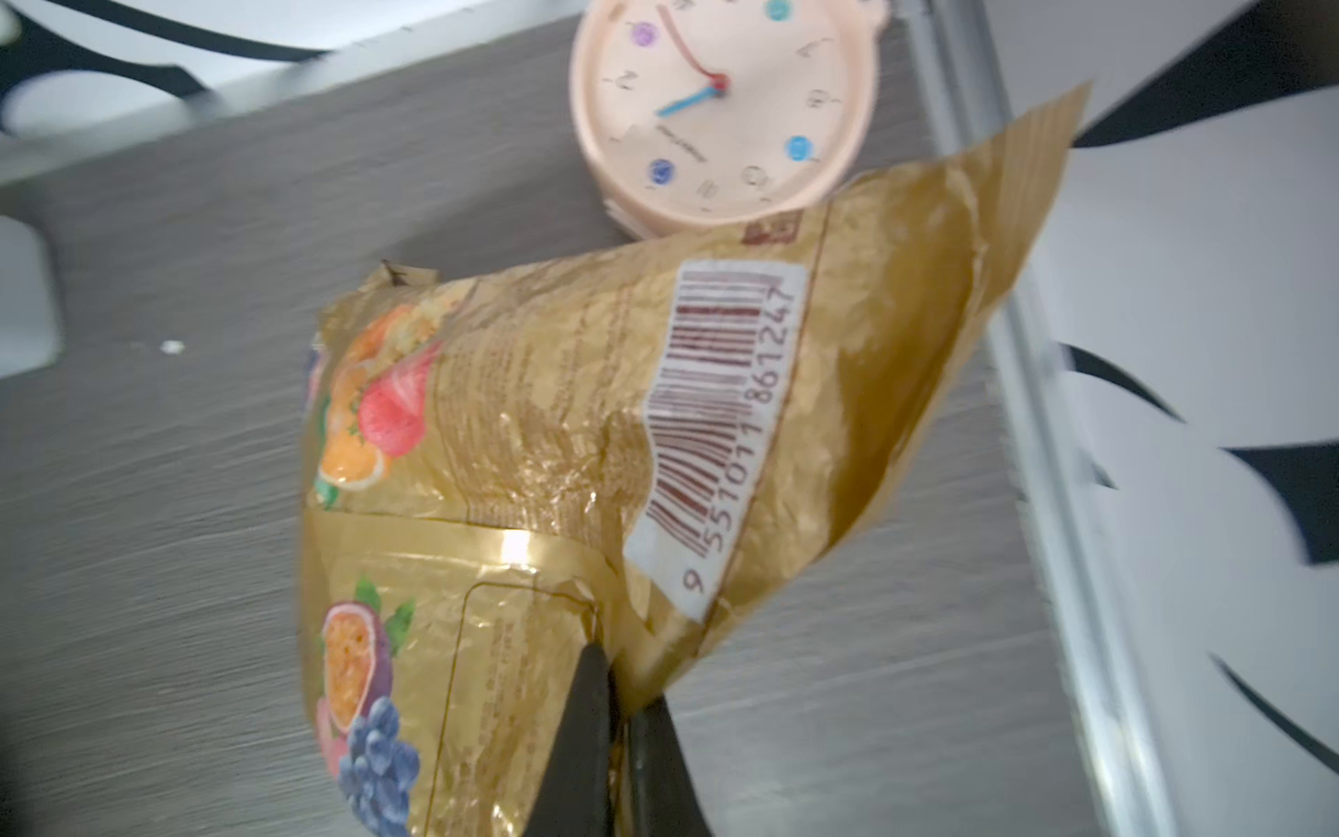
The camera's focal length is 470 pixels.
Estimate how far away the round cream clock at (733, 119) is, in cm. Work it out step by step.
Real size ≈ 12.4 cm
Opposite edges: (572, 119), (870, 119)
Size in the image = 870 - 572 = 298 px
Distance from the camera = focal length × real size / size in the image = 470 × 12.4 / 298 = 19.6 cm
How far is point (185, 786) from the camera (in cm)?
23.7
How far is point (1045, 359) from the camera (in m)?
0.23
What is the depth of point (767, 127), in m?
0.20
